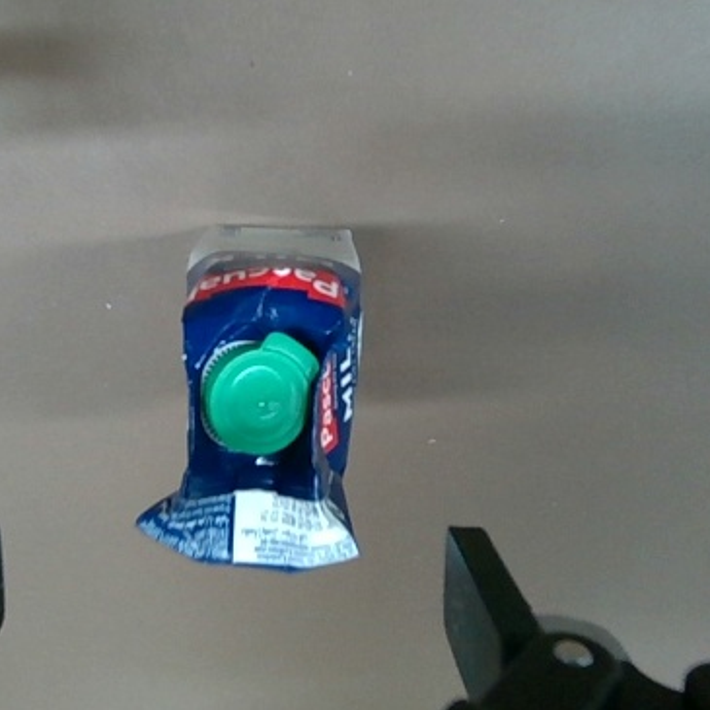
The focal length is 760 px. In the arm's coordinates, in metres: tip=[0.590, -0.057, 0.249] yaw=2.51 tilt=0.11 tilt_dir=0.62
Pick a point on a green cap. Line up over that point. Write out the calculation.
Green cap: at (257, 386)
Going straight down, the gripper lands at: (241, 465)
Error right in the image ≈ 0.005 m
Error up in the image ≈ 0.025 m
Image right, in the arm's axes = (cos(yaw), sin(yaw)) = (cos(2.51), sin(2.51)) = (-0.807, 0.590)
Image up, in the arm's axes = (-sin(yaw), cos(yaw)) = (-0.590, -0.807)
Move = error right × image right + error up × image up = 0.005 × (-0.807, 0.590) + 0.025 × (-0.590, -0.807) = (-0.019, -0.017) m
Goal = tip + move = (0.590, -0.057) + (-0.019, -0.017) = (0.571, -0.074) m
Distance to move = √((-0.019)² + (-0.017)²) = 0.025 m
Lined up to begin with (within 0.02 m)? 0.025 ≥ 0.02, so no
